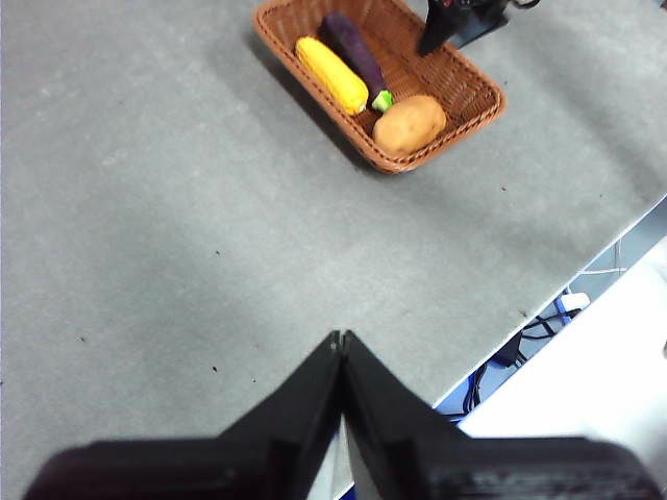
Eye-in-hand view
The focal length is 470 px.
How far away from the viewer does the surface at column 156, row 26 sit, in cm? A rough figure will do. Maybe 64 cm.
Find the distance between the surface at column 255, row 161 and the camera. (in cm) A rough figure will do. 55 cm from the camera.
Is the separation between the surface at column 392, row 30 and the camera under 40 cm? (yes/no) no
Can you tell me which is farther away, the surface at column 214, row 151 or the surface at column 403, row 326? The surface at column 214, row 151 is deeper.
